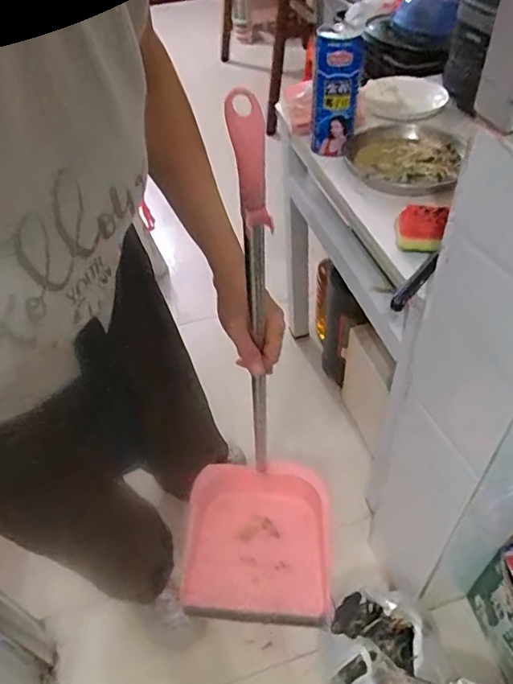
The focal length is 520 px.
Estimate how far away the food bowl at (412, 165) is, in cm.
91.9
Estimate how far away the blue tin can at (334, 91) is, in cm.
90.3
